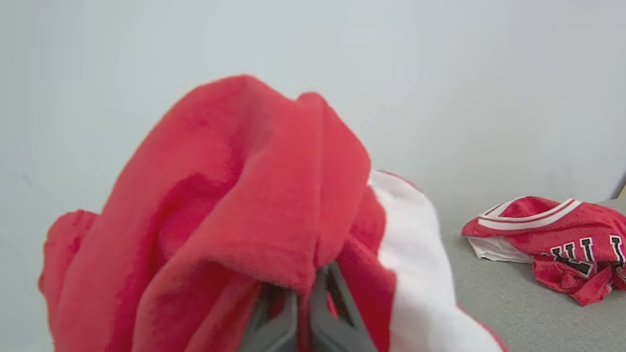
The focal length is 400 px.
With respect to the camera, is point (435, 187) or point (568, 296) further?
point (435, 187)

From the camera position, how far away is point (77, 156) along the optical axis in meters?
0.516

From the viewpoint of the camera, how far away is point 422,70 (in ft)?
2.531

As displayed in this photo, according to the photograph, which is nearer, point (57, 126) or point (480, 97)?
point (57, 126)

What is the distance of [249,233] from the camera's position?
88 millimetres

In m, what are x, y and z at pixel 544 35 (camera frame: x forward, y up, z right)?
(0.909, 0.295, 0.490)

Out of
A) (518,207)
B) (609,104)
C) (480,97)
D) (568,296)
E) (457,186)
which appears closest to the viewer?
(568,296)

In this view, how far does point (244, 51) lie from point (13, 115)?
0.986ft

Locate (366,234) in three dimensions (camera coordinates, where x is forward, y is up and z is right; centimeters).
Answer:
(11.0, -1.6, 1.5)

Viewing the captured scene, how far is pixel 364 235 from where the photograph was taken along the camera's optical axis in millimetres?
109

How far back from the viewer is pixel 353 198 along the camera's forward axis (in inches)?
4.27

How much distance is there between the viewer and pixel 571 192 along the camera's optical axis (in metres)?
1.359

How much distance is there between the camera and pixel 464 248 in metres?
0.597

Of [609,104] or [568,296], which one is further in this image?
[609,104]

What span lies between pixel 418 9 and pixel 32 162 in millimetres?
625

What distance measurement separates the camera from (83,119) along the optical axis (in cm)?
50.3

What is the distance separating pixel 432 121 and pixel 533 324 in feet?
1.573

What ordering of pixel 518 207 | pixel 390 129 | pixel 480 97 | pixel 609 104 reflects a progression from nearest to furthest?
pixel 518 207
pixel 390 129
pixel 480 97
pixel 609 104

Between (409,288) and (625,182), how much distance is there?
190.7cm

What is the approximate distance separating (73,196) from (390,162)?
57.3 centimetres

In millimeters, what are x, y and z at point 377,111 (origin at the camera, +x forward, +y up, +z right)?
(758, 115, 117)

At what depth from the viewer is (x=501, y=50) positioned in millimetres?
859

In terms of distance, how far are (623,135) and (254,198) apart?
5.386 ft
